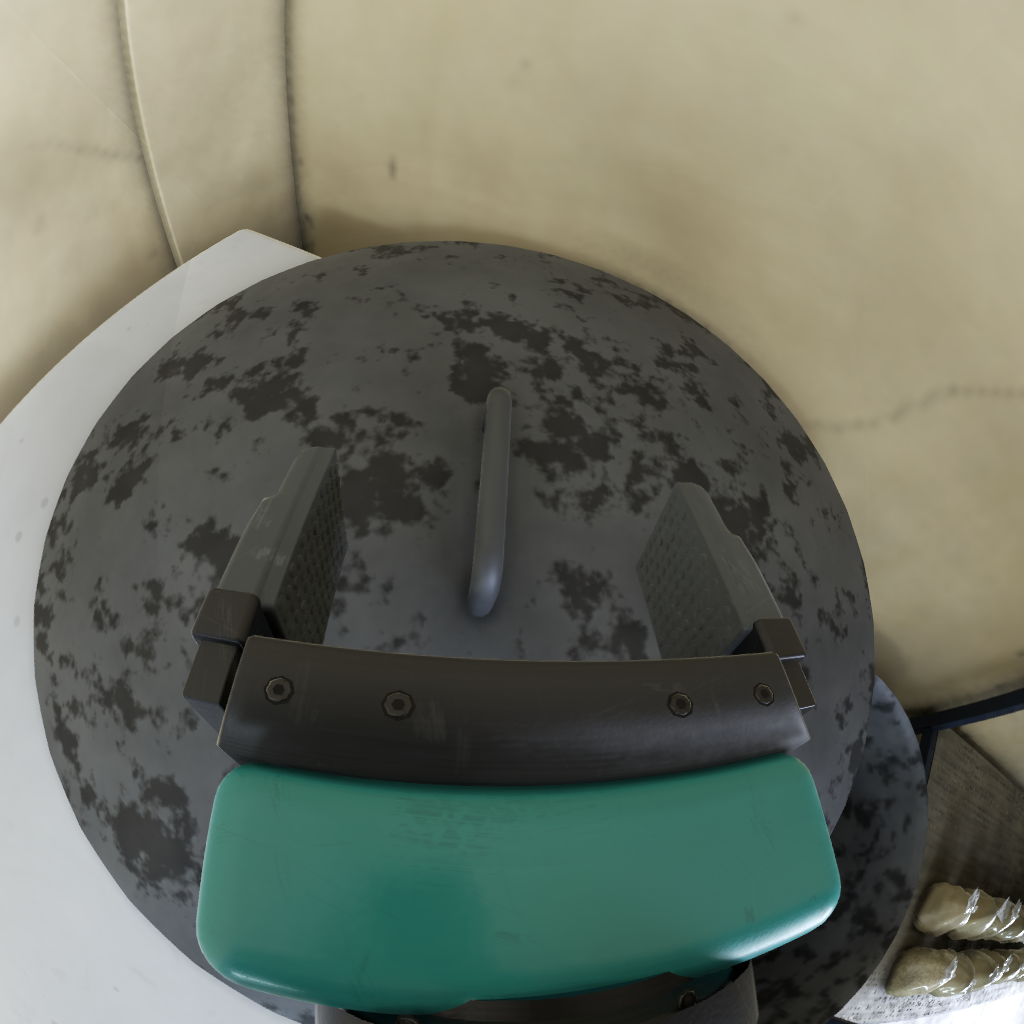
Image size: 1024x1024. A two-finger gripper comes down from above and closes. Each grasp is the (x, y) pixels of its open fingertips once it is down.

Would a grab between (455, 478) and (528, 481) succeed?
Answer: Yes

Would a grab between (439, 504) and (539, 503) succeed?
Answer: Yes

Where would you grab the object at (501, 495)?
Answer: [[455, 503], [523, 509]]

